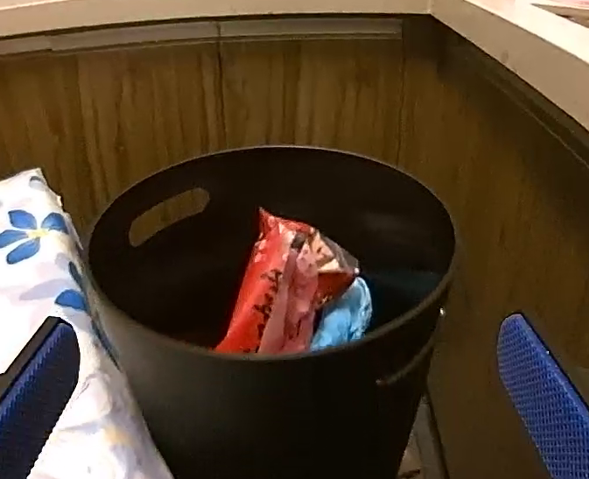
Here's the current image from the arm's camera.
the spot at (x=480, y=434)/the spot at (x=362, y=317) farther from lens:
spot at (x=480, y=434)
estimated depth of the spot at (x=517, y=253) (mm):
561
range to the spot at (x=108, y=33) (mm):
785
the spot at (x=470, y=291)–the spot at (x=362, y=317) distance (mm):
379
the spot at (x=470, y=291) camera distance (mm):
740
